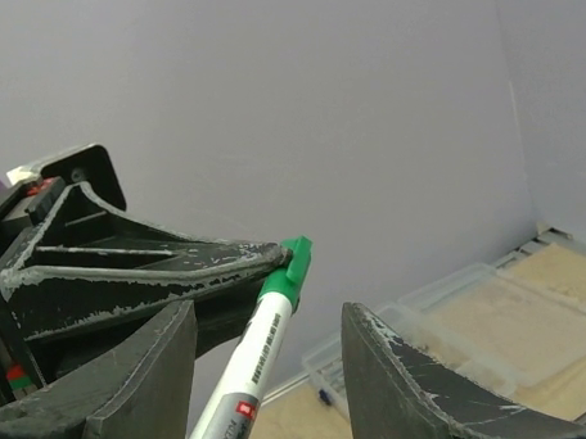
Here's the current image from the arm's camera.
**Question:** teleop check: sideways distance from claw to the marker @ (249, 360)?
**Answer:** I'd say 5 mm to the left.

